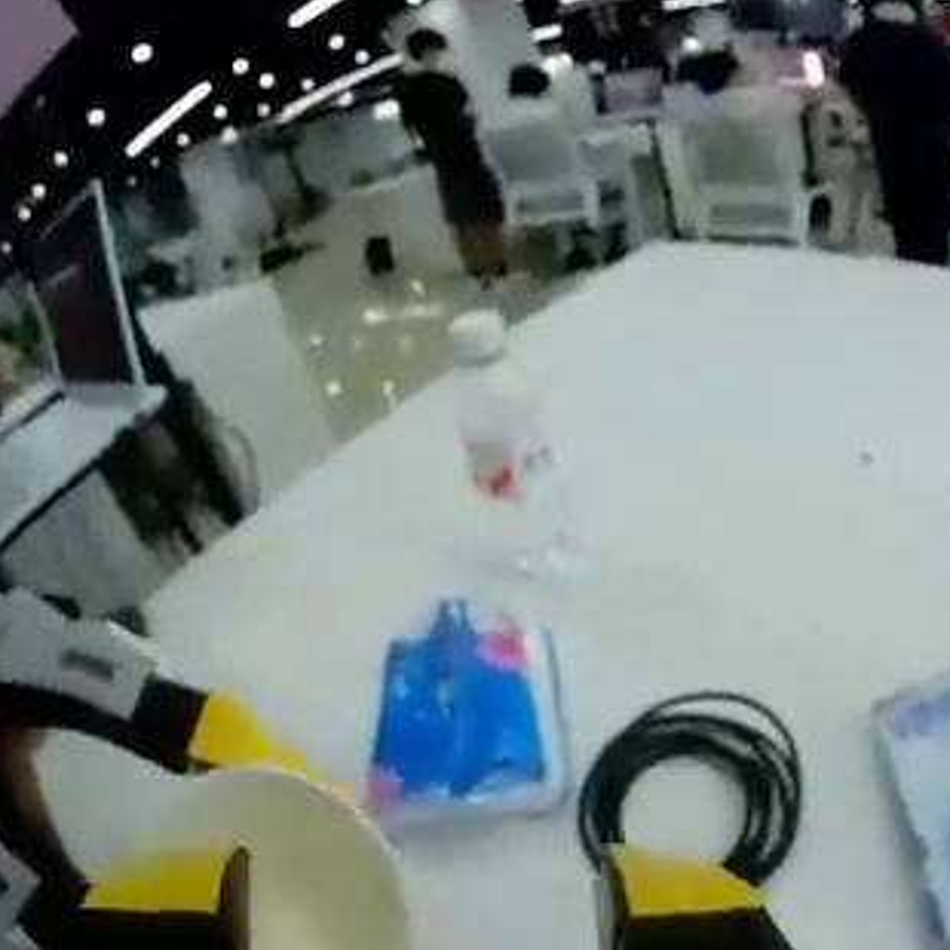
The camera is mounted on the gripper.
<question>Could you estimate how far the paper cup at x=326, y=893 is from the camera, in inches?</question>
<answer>approx. 5 in</answer>
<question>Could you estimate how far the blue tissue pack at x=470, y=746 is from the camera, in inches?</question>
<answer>approx. 12 in</answer>
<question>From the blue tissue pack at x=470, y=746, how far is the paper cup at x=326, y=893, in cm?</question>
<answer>approx. 19 cm</answer>
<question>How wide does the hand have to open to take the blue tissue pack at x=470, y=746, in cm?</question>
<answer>approx. 10 cm</answer>
